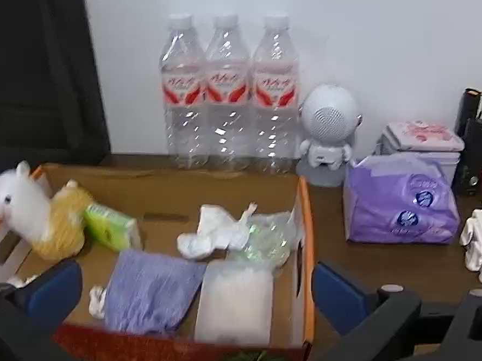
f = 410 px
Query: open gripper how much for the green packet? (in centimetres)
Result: I'd say 7.0 cm.
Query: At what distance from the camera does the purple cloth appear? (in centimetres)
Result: I'd say 34.7 cm.
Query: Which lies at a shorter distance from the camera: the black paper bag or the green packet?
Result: Looks like the green packet.
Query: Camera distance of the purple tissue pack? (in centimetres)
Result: Looks like 40.5 cm.
